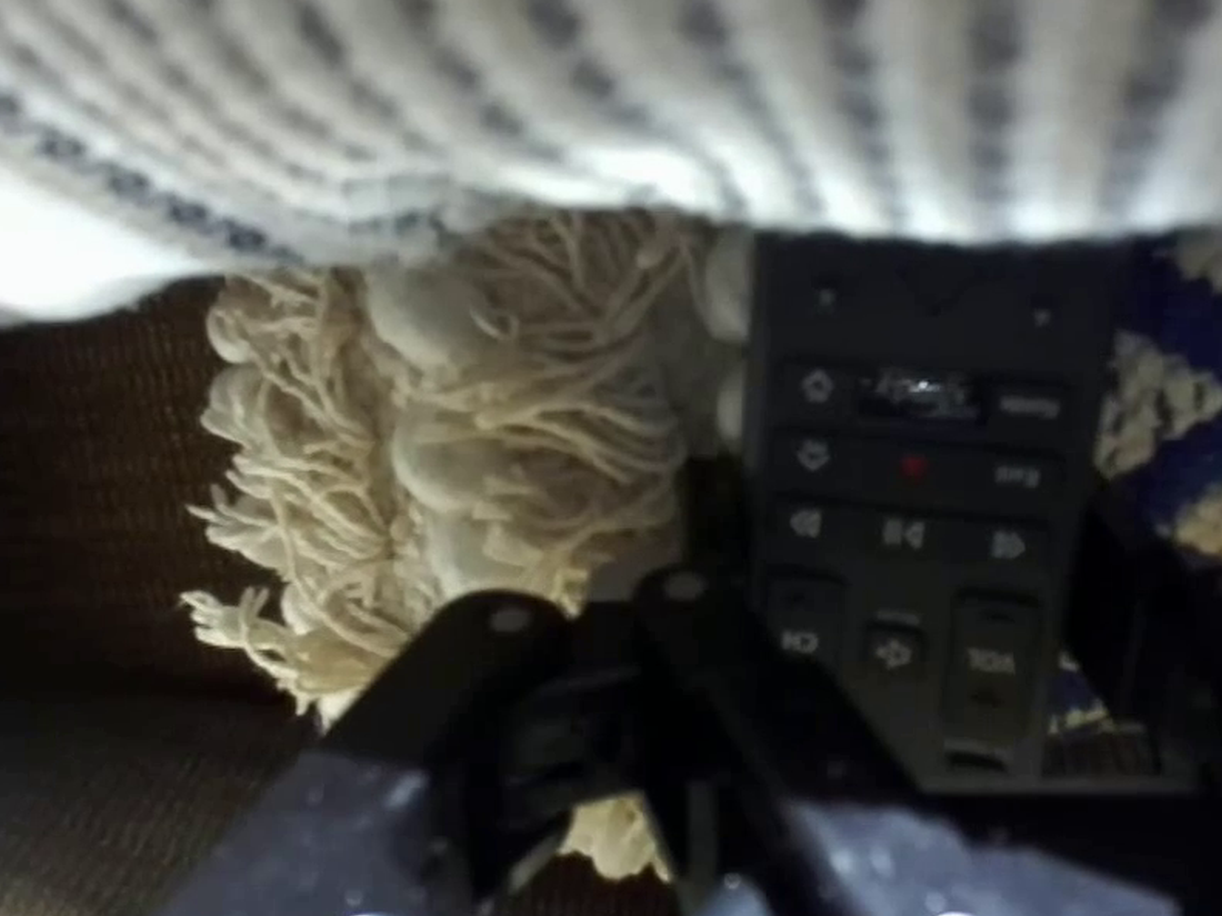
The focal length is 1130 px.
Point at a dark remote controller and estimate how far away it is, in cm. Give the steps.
Position in the image: (924, 383)
Edges: (751, 501), (1081, 523)
Size in pixels = √((1081 − 751)² + (523 − 501)²) = 331 px
Physical size ≈ 4.0 cm
Depth = focal length × physical size / size in pixels = 1130 × 4.0 / 331 = 13.7 cm
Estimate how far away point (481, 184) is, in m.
0.081
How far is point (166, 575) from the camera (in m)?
0.299
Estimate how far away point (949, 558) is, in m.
0.140
